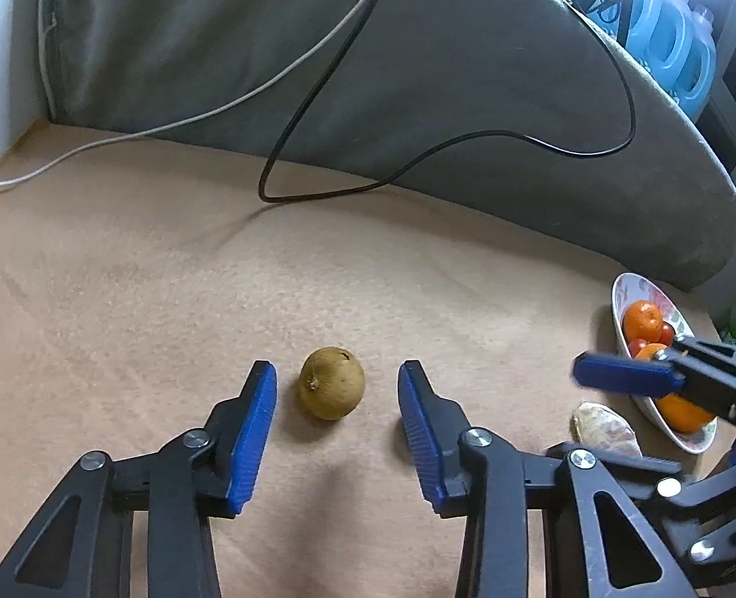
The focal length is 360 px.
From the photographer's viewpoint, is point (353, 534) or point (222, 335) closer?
point (353, 534)

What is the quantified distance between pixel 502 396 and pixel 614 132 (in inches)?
9.27

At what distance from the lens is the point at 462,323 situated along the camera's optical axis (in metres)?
0.201

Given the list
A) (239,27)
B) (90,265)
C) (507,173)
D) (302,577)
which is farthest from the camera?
(507,173)

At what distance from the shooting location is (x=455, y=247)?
243mm

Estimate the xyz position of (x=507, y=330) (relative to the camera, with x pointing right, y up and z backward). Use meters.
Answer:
(0.087, -0.020, -0.212)

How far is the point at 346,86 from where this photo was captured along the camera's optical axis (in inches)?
8.04

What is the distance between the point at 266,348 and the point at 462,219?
18.7cm

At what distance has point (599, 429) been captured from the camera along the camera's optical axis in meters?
0.172

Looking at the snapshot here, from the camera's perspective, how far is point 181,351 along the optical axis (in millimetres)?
134

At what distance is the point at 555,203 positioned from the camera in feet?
0.938

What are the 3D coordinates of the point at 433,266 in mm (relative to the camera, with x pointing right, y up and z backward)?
(41, 20, -221)

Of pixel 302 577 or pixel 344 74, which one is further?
pixel 344 74

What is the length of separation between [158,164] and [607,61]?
12.98 inches

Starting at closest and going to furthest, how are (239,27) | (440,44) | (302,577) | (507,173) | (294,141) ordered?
(302,577) → (239,27) → (440,44) → (294,141) → (507,173)

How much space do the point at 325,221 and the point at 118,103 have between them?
0.587ft

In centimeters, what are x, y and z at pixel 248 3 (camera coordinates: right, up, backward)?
(-6.7, 17.4, -15.0)

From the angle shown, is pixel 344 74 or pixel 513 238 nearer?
pixel 344 74

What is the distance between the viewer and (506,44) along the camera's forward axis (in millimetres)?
178

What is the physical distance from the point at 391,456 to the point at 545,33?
0.265m

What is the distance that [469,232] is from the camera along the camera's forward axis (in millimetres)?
262

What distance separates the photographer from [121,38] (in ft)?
0.473

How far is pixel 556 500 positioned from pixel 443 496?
1.14 inches
